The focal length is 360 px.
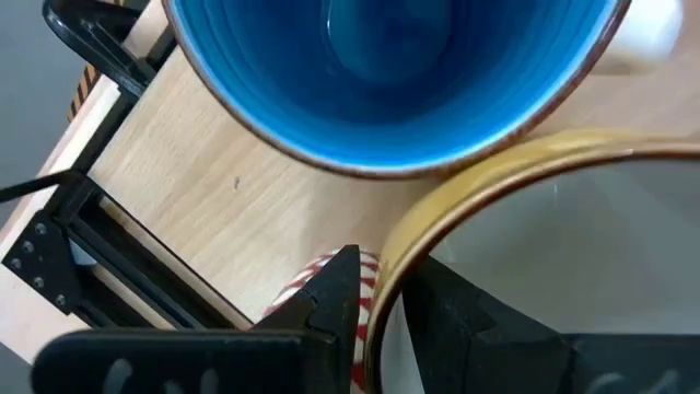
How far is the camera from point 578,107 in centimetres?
15.6

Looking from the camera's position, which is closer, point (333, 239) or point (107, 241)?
point (333, 239)

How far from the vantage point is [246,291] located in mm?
210

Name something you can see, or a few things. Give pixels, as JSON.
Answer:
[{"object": "blue mug", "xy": [395, 76]}]

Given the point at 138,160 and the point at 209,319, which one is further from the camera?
the point at 209,319

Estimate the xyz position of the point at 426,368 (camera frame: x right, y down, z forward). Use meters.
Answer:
(0.017, 0.039, 0.082)

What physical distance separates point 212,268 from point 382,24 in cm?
16.0

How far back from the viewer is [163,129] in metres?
0.185

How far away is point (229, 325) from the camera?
26.5cm

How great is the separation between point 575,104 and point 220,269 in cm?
20.2

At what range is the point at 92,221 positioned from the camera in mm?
244

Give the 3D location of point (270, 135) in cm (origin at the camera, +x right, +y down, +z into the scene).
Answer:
(-1.6, -1.3, 7.1)

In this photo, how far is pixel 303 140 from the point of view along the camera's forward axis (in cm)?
7.3

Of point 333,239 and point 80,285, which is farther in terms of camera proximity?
point 80,285

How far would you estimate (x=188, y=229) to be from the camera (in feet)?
0.662

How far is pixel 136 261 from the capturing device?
0.817 ft

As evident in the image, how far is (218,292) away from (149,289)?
0.075m

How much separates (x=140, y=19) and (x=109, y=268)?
0.167 m
